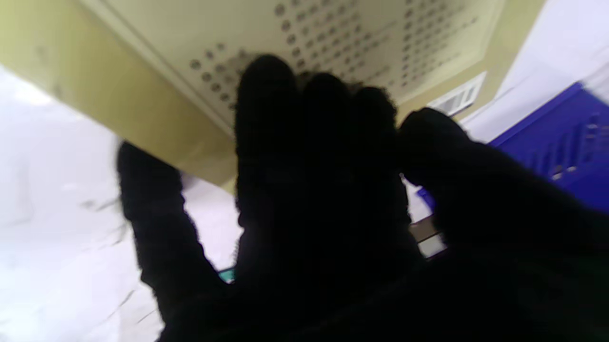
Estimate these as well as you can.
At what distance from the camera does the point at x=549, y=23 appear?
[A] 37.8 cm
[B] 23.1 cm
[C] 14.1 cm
C
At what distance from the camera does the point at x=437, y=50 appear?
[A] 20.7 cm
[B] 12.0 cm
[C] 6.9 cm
B
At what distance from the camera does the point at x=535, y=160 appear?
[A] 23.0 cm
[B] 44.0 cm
A
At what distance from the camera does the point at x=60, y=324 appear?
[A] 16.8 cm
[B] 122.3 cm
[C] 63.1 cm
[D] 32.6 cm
A
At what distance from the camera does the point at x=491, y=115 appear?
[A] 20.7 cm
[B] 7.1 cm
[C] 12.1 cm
A
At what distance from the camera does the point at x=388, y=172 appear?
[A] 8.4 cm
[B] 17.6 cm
A
